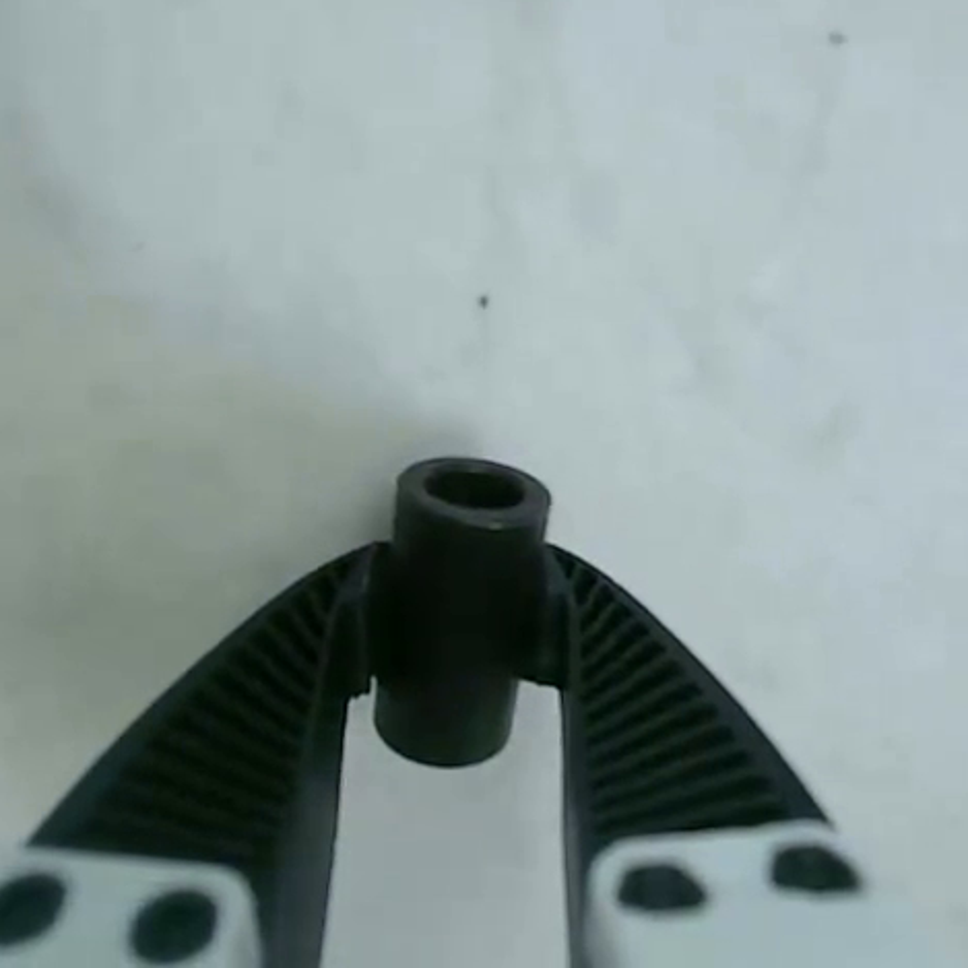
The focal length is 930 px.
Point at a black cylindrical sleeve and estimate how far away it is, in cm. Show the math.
Position in the image: (463, 659)
Opposite edges: (443, 763), (479, 460)
Size in the image = √((479 - 443)² + (763 - 460)²) = 305 px
True size ≈ 4.0 cm
Depth = focal length × true size / size in the image = 930 × 4.0 / 305 = 12.2 cm
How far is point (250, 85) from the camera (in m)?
0.109
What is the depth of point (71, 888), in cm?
7.5
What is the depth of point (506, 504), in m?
0.120
